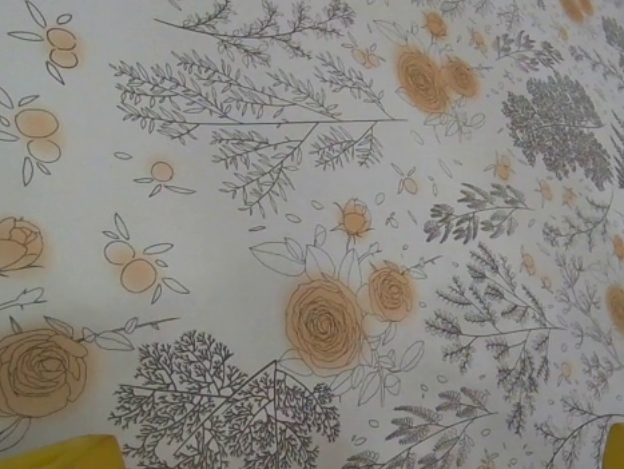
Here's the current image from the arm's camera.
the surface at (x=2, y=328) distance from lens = 157 mm
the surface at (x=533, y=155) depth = 360 mm
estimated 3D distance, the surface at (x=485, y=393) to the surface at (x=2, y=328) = 211 mm
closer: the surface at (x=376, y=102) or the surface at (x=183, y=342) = the surface at (x=183, y=342)
